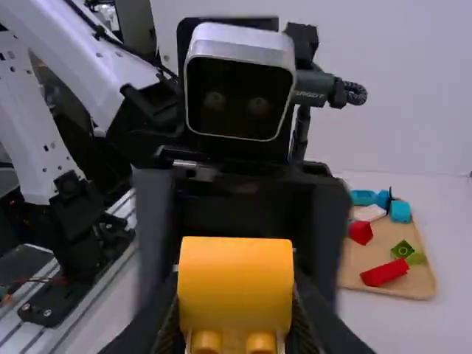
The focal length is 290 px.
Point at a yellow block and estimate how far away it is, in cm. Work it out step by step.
Position in the image: (234, 287)
Opposite edges: (178, 295), (291, 295)
Apparent size = 291 - 178 = 113 px
Actual size ≈ 3.0 cm
Depth = focal length * actual size / apparent size = 290 * 3.0 / 113 = 7.7 cm
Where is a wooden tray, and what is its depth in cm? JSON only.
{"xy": [417, 285], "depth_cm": 44.0}
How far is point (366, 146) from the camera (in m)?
0.736
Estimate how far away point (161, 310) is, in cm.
6.7
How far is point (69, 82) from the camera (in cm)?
25.1
